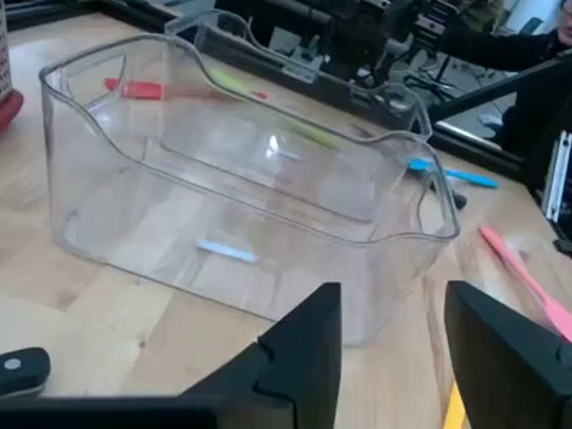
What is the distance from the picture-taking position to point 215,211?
0.872ft

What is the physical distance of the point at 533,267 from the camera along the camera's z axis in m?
0.501

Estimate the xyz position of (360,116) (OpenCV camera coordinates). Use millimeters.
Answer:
(119, -155, 732)

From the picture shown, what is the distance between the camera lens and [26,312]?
0.883 feet

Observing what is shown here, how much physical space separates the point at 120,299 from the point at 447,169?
491mm

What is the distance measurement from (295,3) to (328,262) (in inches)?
35.45

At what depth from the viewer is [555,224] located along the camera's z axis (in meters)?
0.631

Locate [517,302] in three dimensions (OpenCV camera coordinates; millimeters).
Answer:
(225, 86, 428)

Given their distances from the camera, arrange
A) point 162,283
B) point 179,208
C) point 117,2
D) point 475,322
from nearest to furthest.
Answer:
point 475,322 → point 179,208 → point 162,283 → point 117,2

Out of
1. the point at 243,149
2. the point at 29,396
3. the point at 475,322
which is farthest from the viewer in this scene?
the point at 243,149

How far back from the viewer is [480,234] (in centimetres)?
52.3

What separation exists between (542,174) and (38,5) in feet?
2.460

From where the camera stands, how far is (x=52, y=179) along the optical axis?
0.938 ft

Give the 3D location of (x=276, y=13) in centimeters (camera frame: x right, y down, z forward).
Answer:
(-1.8, -44.5, 104.7)

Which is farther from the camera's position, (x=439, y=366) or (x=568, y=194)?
(x=568, y=194)

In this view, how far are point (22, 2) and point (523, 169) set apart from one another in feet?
2.483

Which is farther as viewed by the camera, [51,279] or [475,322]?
[51,279]

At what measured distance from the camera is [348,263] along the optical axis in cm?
27.6

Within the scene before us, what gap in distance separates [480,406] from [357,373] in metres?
0.229

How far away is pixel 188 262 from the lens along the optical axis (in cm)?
33.5

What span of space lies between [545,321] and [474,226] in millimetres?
152

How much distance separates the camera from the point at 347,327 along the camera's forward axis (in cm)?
32.0

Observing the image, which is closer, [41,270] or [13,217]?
[41,270]
